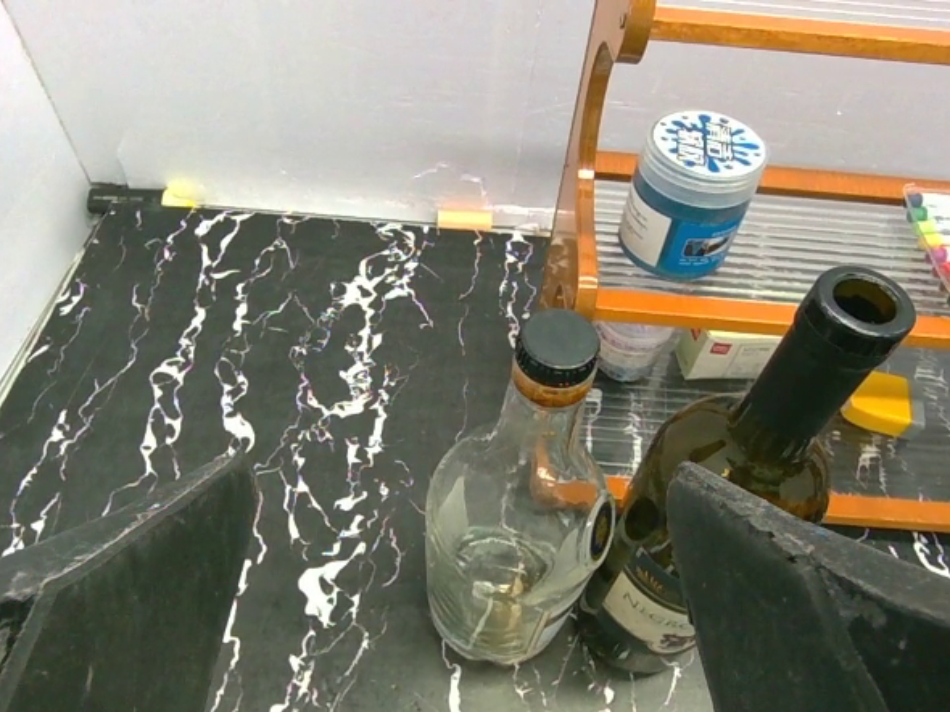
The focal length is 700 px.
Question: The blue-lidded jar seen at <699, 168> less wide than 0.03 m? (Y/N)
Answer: N

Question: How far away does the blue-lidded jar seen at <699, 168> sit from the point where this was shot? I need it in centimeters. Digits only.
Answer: 34.6

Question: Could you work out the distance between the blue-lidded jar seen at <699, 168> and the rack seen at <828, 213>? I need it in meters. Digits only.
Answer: 0.151

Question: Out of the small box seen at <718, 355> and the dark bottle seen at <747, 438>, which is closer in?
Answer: dark bottle

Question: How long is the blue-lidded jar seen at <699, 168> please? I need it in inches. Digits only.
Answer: 3.6

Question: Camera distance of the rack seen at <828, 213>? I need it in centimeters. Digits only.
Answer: 44.3

